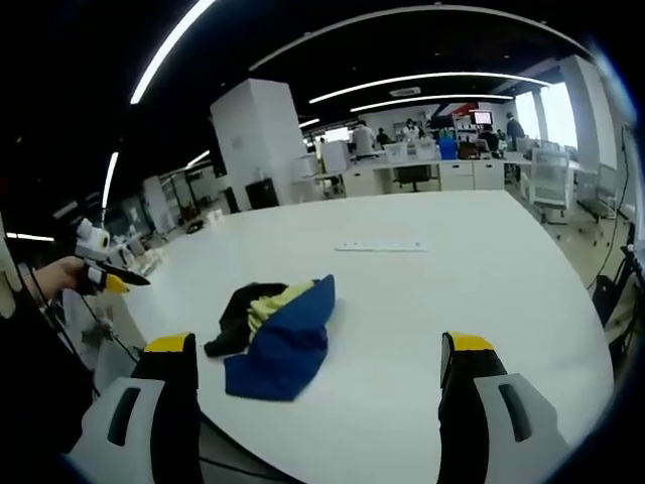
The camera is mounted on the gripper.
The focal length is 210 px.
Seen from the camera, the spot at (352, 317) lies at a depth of 39 centimeters.
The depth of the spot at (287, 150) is 310 centimeters.
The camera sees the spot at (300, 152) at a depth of 337 centimeters.
